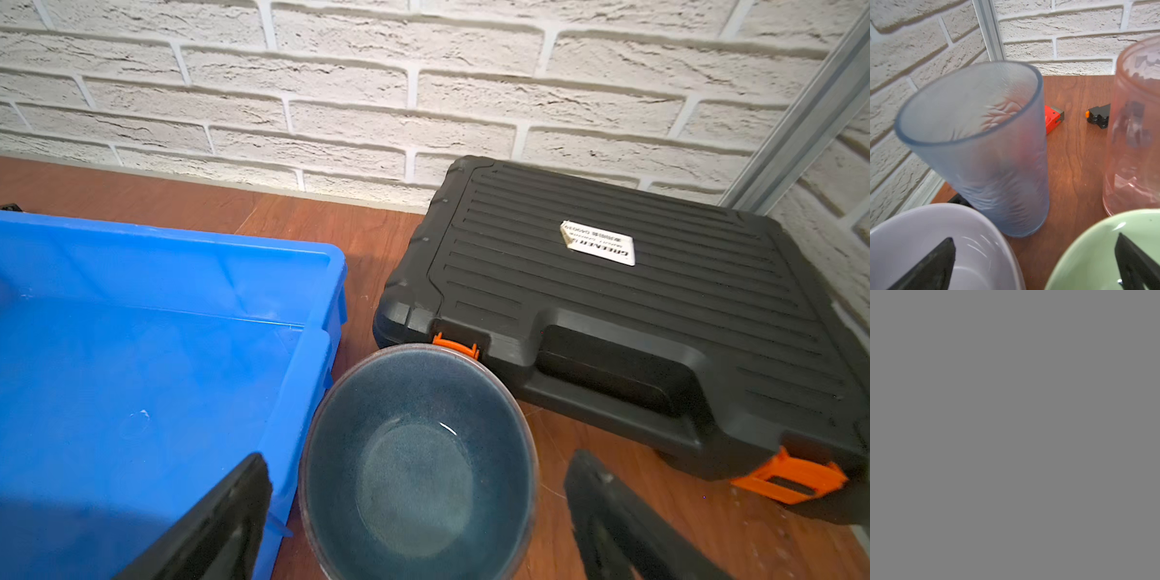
[request] Distance from the end of the fingers to the lavender bowl at pixel <903, 233>, please.
A. 11.1 cm
B. 17.6 cm
[reply] A.
